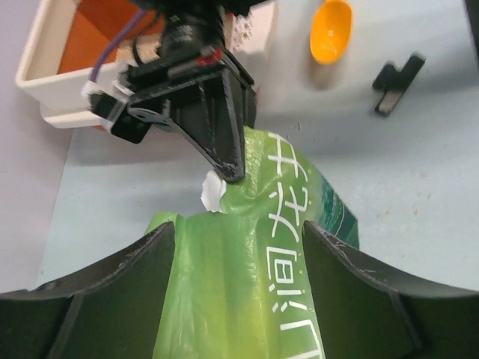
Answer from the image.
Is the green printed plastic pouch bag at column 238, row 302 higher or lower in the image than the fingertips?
Lower.

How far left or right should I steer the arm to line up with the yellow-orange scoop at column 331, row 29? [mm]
137 mm right.

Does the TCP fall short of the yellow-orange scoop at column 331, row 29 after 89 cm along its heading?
No.

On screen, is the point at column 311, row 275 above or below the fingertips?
Below.

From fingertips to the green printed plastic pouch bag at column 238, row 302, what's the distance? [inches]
2.7 in.

